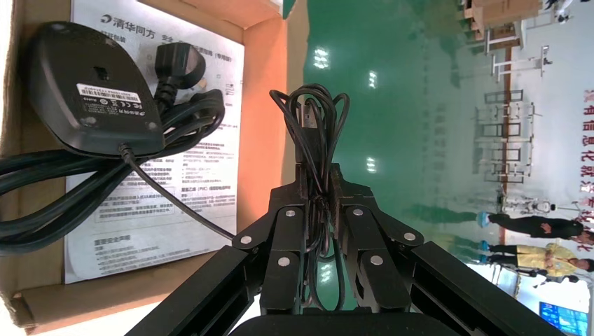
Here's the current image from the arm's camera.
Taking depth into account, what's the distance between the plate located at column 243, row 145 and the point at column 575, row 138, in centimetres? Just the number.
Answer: Not visible
I need to know: is the mouse located at column 91, row 84 over 10 centimeters from the camera? True or false?
Answer: True
